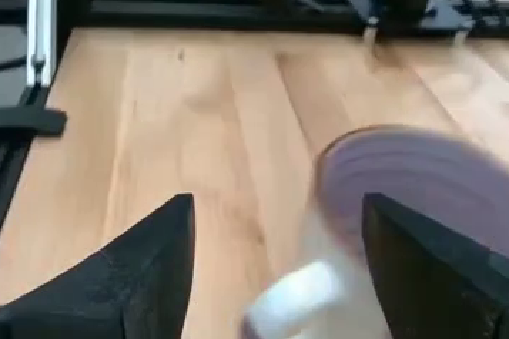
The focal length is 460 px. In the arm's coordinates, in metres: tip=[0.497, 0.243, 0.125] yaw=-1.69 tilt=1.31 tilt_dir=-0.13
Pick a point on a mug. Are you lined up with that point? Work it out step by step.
Mug: at (397, 154)
Going straight down, the gripper lands at: (265, 325)
Offset right in the picture ≈ 0.056 m
Offset up in the picture ≈ 0.072 m
Picture right, in the arm's axes = (cos(yaw), sin(yaw)) = (cos(-1.69), sin(-1.69)) = (-0.119, -0.993)
Picture up, in the arm's axes = (-sin(yaw), cos(yaw)) = (0.993, -0.119)
Move = offset right × picture right + offset up × picture up = 0.056 × (-0.119, -0.993) + 0.072 × (0.993, -0.119) = (0.065, -0.064) m
New position = tip + move = (0.497, 0.243) + (0.065, -0.064) = (0.562, 0.179) m
Distance to move = √(0.065² + (-0.064)²) = 0.091 m
Lined up (within 0.02 m)? 0.091 ≥ 0.02, so no
